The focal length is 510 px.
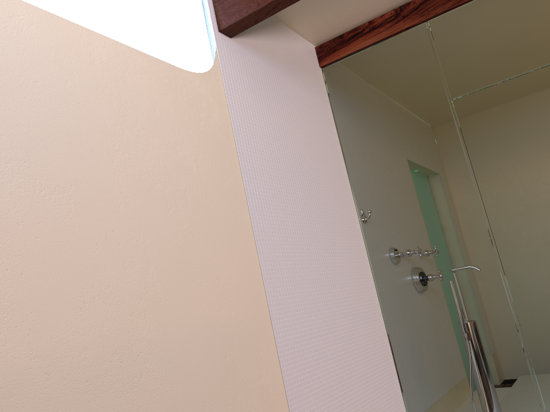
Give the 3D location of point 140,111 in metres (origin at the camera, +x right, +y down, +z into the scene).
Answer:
(-0.45, -0.32, 1.71)

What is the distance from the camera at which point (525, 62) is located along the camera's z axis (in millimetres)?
2548

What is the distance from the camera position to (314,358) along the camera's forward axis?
6.97ft

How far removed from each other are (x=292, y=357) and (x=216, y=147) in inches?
34.6

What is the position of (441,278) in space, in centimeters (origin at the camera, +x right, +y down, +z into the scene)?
(87, 38, 265)

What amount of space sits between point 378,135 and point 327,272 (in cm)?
94

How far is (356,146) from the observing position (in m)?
3.00

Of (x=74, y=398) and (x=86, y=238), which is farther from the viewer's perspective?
(x=86, y=238)

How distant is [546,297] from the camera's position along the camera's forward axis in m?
2.38

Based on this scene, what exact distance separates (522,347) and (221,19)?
2084mm

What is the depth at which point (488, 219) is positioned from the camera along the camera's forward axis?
2.55 metres

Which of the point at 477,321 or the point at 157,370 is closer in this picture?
the point at 157,370

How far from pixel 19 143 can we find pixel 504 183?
2167mm

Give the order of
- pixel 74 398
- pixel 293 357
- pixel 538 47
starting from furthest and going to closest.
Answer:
1. pixel 538 47
2. pixel 293 357
3. pixel 74 398

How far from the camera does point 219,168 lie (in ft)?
6.48

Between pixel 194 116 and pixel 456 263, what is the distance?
1543 mm

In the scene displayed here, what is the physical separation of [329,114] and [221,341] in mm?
1785

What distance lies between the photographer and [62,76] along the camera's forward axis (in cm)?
149

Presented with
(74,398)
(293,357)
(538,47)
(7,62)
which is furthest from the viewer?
(538,47)

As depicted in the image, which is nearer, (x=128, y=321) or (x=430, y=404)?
(x=128, y=321)

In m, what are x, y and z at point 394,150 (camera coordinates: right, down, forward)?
(0.67, -0.31, 2.86)

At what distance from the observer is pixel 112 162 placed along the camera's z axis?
1.53 m

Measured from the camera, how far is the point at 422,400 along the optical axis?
2.67 metres
